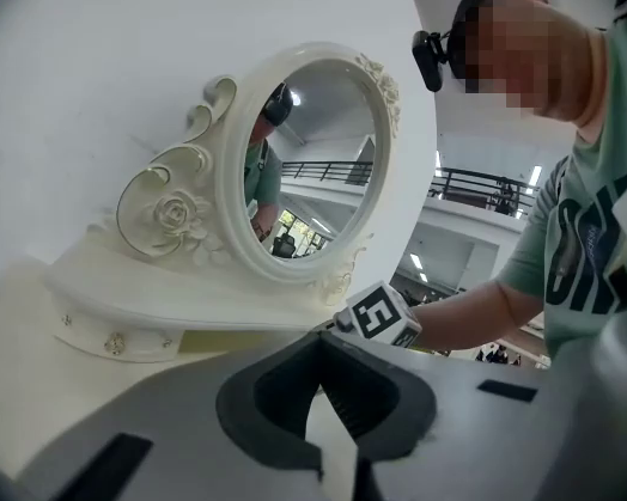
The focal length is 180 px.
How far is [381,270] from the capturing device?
898mm

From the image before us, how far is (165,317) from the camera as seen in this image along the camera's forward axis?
0.17 m

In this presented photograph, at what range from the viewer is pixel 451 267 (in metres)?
3.80

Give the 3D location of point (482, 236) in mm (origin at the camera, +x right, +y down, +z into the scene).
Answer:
(2531, -202, 2108)

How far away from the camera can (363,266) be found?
0.70 metres

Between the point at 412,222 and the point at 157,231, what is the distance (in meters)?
1.21

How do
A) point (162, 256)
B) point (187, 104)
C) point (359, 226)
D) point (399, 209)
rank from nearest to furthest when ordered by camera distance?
point (187, 104)
point (162, 256)
point (359, 226)
point (399, 209)

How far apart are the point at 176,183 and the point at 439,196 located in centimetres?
385.4

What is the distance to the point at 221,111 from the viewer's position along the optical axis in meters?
0.21

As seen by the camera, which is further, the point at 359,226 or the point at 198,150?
the point at 359,226

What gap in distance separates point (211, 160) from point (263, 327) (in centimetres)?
29.1

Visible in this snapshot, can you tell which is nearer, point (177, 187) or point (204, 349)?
point (177, 187)

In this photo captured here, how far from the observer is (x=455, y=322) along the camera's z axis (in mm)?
235

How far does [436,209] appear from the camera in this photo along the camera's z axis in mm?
2656

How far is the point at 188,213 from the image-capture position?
0.24 meters

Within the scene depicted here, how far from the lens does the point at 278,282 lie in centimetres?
41.3

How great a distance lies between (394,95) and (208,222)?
644 mm

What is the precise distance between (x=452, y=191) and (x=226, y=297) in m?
3.89

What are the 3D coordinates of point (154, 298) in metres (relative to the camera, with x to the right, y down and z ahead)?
(-0.205, 0.063, 0.186)

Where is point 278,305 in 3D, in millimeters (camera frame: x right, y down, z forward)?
(-85, 133, 420)

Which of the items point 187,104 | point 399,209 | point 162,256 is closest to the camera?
point 187,104

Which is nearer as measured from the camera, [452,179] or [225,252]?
[225,252]

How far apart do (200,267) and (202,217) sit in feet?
0.30
